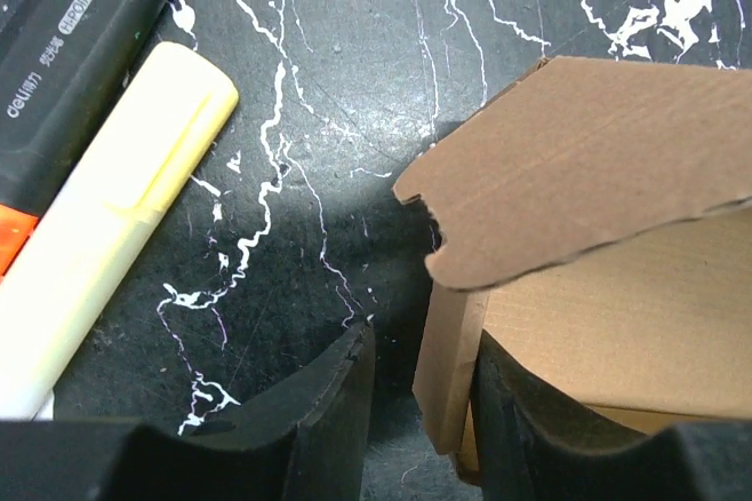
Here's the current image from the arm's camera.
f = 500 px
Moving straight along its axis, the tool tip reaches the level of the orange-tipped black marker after 0.029m.
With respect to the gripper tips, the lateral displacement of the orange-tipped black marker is 0.095m to the left.
